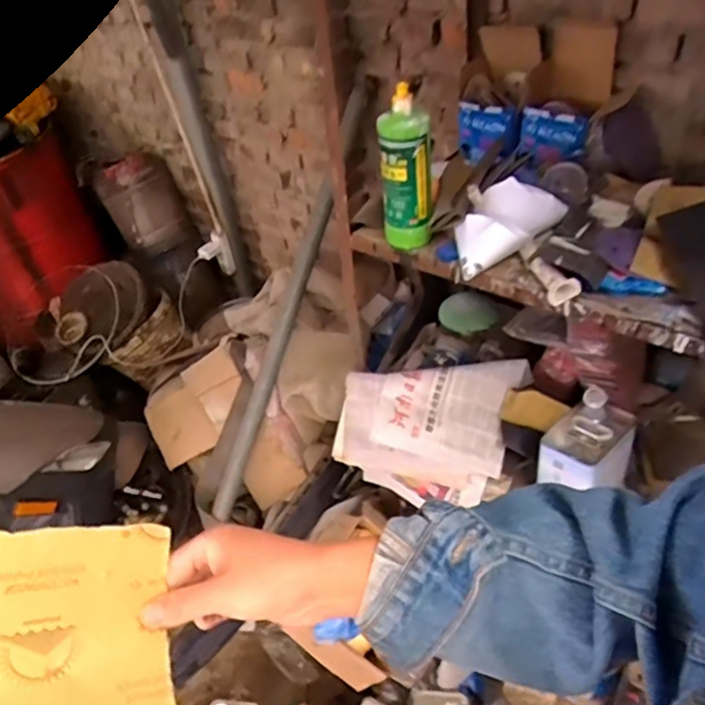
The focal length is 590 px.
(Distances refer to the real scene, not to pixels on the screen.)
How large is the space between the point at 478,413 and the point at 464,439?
2.45 inches

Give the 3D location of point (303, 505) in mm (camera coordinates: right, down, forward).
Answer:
(-114, 358, 1395)

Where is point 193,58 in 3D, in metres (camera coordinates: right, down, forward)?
(-0.485, -0.898, 1.817)

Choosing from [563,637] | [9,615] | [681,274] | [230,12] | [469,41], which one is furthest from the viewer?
[230,12]

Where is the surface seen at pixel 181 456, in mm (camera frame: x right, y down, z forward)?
(-442, 269, 1541)

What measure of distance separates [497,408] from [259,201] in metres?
1.00

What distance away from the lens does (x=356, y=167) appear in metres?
1.65

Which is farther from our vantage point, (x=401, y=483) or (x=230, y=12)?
(x=230, y=12)

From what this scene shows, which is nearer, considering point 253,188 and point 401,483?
point 401,483

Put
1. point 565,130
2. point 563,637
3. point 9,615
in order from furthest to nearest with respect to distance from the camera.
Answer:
point 565,130, point 563,637, point 9,615

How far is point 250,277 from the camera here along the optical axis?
2240 mm

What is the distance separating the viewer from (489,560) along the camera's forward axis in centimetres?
36.3

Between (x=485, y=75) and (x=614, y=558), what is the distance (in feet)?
3.81

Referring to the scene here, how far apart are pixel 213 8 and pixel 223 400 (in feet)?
3.36

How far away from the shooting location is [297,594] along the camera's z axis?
1.238ft

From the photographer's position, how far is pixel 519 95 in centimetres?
120.9

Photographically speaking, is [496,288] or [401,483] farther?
[401,483]

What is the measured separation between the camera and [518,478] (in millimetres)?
1197

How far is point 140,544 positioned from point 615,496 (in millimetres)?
329

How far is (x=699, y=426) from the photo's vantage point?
1248 mm

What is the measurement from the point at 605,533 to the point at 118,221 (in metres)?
2.15

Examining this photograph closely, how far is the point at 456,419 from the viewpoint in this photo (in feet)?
3.98

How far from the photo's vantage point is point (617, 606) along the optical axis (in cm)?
34.2
